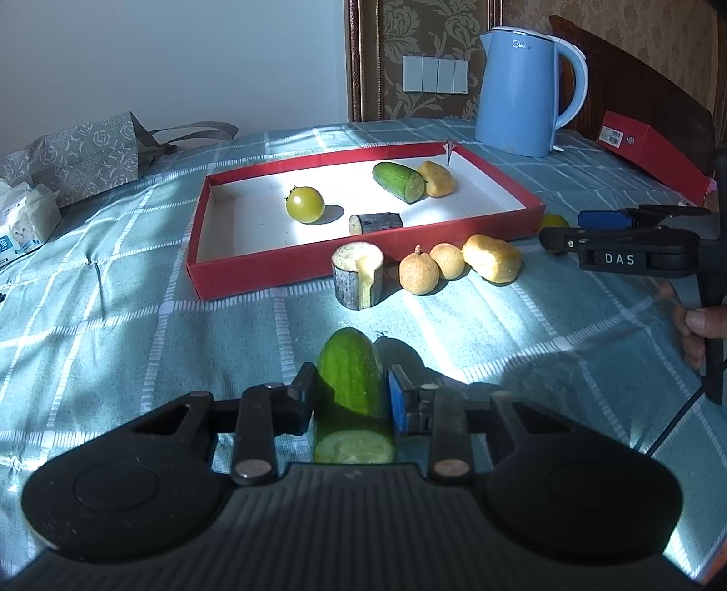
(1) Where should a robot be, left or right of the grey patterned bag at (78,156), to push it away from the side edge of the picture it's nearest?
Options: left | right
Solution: left
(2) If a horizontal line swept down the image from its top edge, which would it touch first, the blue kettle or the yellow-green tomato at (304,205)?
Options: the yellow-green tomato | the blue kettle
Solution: the blue kettle
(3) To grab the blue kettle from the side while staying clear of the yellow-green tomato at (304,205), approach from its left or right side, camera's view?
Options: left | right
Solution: right
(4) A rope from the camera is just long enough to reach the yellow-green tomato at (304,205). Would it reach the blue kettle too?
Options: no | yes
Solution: no
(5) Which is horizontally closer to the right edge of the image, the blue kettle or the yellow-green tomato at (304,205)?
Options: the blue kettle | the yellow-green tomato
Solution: the blue kettle
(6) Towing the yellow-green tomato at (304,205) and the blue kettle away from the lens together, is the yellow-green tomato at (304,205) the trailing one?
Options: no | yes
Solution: yes
